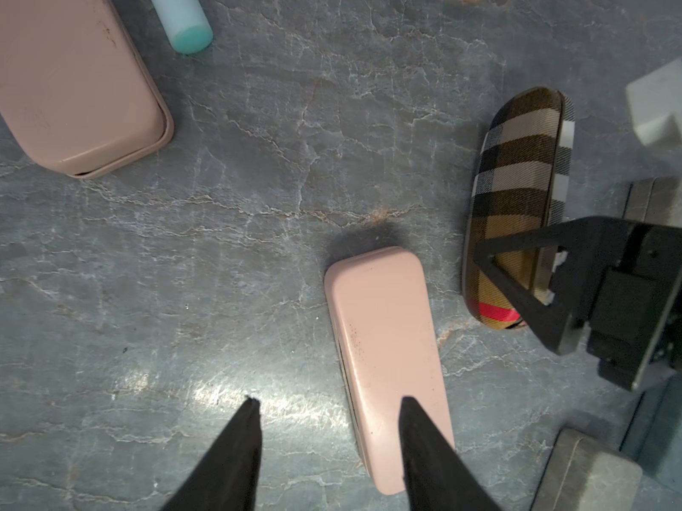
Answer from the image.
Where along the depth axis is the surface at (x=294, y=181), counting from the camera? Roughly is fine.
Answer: Approx. 20 cm
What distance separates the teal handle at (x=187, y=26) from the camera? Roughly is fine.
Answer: Approx. 15 cm
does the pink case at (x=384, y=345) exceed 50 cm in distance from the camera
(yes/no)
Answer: No
